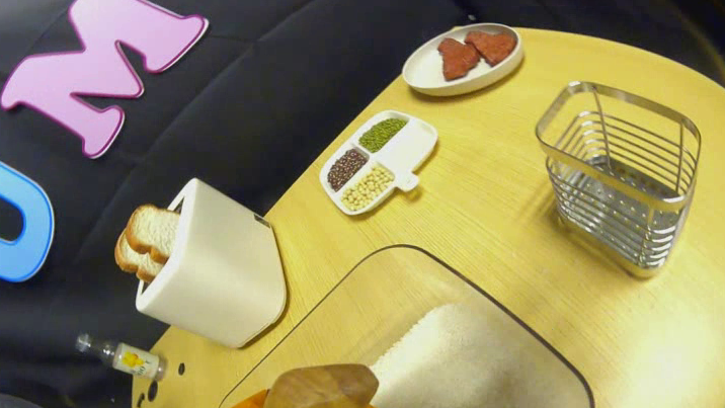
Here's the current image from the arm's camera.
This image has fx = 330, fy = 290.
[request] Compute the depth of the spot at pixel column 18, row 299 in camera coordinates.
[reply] 39.3cm
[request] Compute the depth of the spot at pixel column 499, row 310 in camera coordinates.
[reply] 21.6cm
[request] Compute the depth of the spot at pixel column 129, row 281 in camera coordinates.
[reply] 53.8cm
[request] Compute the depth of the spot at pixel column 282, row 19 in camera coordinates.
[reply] 52.8cm
